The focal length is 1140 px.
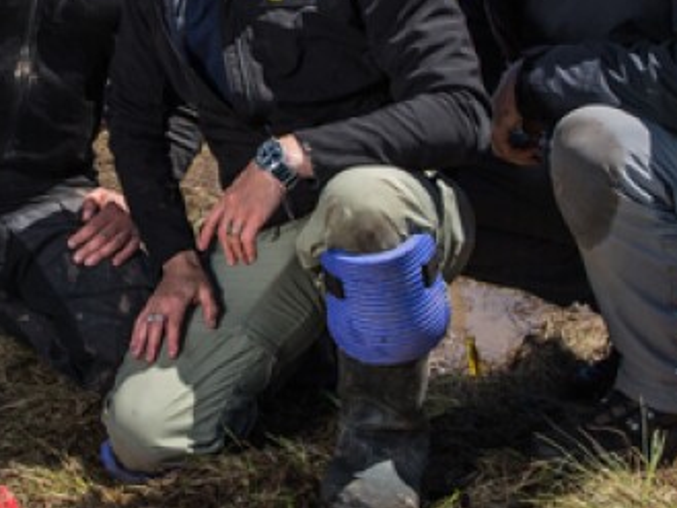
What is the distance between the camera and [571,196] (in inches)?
121

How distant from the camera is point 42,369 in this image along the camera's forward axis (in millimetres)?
3943

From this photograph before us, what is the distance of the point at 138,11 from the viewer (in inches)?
132

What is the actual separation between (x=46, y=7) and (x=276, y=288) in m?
1.35

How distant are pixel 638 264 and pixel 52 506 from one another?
1704 mm

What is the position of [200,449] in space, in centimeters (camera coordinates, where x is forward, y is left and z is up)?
(324, 39, -54)

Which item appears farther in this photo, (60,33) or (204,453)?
(60,33)

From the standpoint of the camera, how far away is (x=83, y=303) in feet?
12.2

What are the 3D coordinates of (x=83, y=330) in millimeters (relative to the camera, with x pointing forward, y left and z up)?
(3701, 834, -250)

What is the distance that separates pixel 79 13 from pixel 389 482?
6.30 ft

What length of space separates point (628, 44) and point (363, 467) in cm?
137

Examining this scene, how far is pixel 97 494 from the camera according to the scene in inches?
127

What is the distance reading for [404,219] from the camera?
9.53ft

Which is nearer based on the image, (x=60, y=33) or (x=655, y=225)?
(x=655, y=225)

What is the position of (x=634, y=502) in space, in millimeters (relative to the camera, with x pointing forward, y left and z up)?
(2940, -704, -593)

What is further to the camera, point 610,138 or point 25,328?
point 25,328

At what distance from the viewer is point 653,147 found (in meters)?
3.03

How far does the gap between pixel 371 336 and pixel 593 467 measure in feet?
2.30

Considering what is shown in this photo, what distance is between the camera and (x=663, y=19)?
320 cm

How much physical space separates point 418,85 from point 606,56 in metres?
0.51

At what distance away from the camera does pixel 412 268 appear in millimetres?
2897
